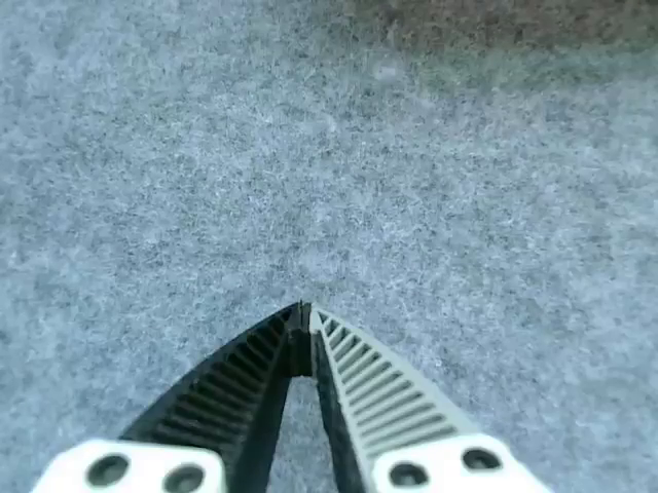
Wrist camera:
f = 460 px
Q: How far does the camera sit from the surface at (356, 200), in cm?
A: 13.6
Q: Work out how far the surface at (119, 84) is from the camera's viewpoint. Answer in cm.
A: 14.2
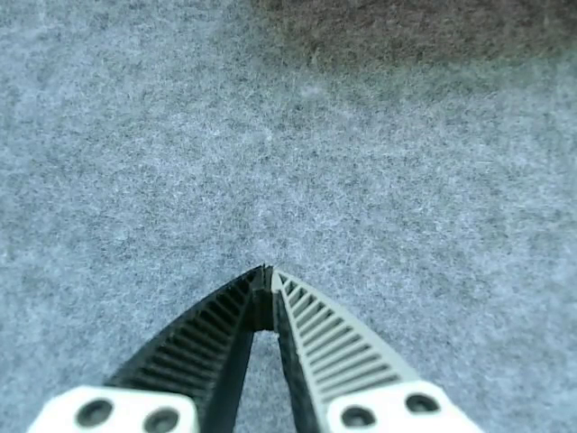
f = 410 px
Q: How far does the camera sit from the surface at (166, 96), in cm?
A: 15.1
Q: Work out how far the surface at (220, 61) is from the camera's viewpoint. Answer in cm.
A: 15.2
